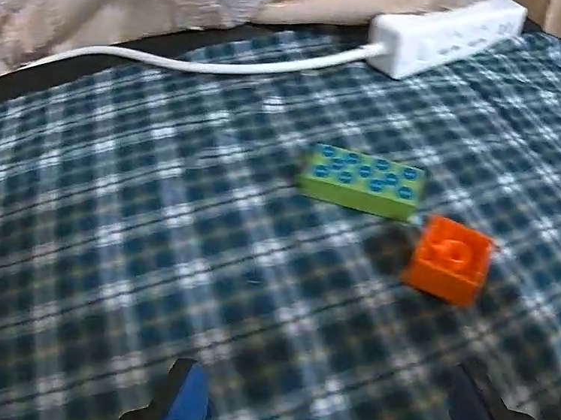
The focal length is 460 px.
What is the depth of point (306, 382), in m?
0.185
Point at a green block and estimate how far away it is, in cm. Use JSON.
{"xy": [338, 175], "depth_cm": 24.1}
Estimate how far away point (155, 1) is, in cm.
31.2
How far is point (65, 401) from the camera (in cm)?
16.6
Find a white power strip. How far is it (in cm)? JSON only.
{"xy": [417, 43], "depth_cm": 32.6}
